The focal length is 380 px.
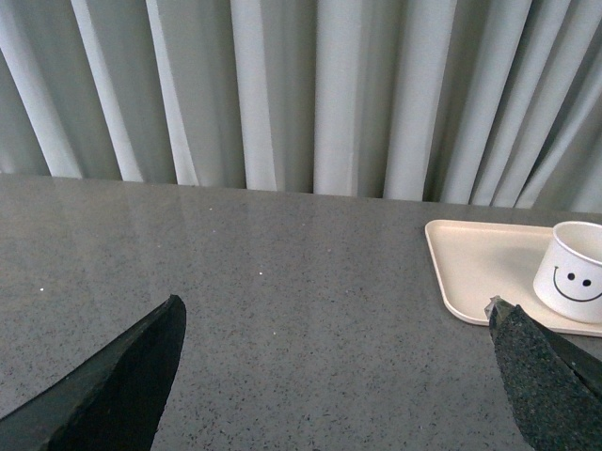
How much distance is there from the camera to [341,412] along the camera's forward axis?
328mm

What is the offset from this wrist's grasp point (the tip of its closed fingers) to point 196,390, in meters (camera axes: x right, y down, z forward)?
(-0.105, 0.126, 0.243)

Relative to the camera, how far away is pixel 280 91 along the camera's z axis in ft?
2.013

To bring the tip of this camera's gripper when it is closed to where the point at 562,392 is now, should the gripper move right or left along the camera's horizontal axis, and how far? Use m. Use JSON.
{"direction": "right", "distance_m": 0.043}

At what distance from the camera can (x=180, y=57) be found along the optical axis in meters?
0.580

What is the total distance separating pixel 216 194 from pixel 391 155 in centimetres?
33.3

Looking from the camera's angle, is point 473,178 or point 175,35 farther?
point 473,178

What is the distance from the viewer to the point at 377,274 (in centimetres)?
49.9

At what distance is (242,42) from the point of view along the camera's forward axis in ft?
1.839

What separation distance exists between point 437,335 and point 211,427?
24.8cm

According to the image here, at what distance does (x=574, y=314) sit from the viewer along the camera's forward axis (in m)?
0.422

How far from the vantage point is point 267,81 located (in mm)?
589

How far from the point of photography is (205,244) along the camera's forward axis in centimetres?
56.1

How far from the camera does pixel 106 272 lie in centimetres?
50.2

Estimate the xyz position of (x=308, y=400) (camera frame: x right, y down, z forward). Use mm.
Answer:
(8, 153, 336)

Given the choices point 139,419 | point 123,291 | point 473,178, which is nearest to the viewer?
point 139,419

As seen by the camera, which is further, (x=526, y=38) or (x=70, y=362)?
(x=526, y=38)

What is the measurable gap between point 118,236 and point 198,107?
25.3cm

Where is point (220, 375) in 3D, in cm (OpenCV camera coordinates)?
(-7.7, 13.8, 35.9)

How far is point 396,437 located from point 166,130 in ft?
2.051

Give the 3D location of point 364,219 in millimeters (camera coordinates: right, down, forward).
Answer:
(108, -20, 634)

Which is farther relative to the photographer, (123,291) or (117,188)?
(117,188)

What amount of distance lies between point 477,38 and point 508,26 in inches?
1.84

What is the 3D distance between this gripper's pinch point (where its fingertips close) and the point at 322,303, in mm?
354

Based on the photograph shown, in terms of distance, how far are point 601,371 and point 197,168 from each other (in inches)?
27.38

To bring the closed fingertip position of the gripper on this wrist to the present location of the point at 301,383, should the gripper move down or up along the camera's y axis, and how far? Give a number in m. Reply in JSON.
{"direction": "down", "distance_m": 0.122}

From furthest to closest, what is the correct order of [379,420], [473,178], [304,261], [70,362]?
[473,178]
[304,261]
[70,362]
[379,420]
